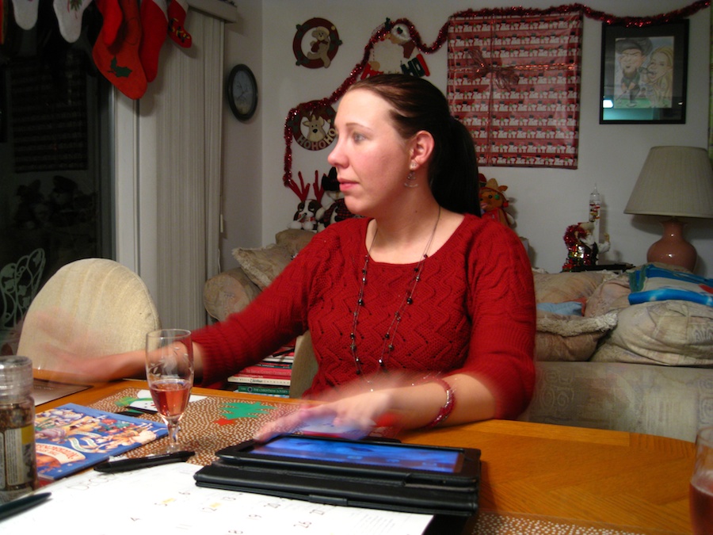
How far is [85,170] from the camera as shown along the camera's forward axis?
118 inches

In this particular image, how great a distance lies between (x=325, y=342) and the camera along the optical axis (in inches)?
53.9

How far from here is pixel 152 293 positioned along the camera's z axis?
326cm

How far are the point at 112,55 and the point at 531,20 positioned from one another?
2.31 meters

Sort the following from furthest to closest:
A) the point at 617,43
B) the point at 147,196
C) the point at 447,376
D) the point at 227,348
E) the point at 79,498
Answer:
the point at 617,43 > the point at 147,196 > the point at 227,348 > the point at 447,376 > the point at 79,498

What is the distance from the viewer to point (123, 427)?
0.92 m

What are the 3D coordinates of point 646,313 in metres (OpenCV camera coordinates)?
(0.87, 0.14, 2.04)

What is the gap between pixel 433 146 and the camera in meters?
1.44

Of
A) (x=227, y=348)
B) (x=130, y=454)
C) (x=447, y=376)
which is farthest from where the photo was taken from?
(x=227, y=348)

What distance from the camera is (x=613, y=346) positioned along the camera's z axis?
6.97 feet

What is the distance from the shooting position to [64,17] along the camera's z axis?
2549 mm

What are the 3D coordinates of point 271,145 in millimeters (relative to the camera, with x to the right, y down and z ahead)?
(-547, -784, 4367)

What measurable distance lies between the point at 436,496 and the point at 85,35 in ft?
9.34

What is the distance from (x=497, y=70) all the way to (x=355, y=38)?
2.95ft

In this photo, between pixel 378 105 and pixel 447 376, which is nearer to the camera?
pixel 447 376

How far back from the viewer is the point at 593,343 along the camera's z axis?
6.98 feet

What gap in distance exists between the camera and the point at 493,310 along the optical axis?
4.00 ft

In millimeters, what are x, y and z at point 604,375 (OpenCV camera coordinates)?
(730, 318, 2004)

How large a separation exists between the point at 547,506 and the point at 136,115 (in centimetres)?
287

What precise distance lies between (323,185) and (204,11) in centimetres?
120

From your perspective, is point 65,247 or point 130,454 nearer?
point 130,454

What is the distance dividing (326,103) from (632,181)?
1871mm

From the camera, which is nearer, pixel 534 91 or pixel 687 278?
pixel 687 278
